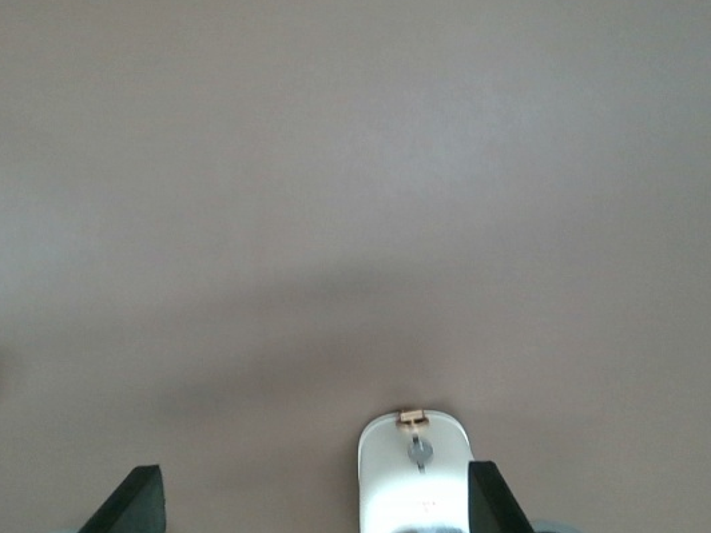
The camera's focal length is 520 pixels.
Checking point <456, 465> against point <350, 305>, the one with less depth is point <456, 465>.
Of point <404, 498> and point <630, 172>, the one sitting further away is point <630, 172>.
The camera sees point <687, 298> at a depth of 610 mm.
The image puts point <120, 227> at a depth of 629 mm.
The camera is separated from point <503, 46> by 584 mm.
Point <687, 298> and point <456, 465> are 348 mm apart.
